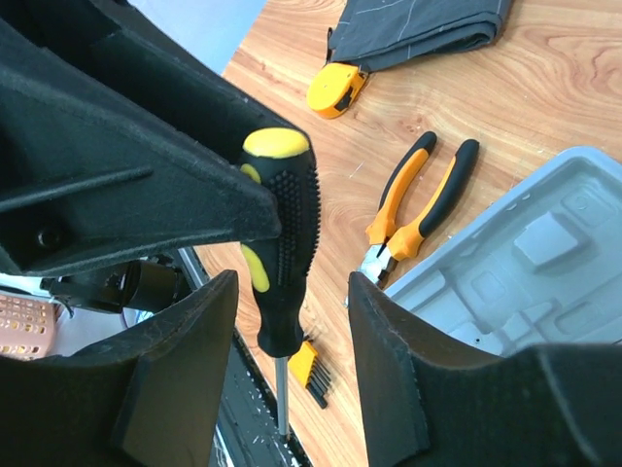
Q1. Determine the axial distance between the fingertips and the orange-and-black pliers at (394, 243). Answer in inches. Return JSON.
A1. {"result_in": 4.0}

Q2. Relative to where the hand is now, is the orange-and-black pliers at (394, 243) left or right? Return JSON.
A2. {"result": "right"}

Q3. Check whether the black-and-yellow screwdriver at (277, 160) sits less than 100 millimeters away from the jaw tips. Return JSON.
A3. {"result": true}

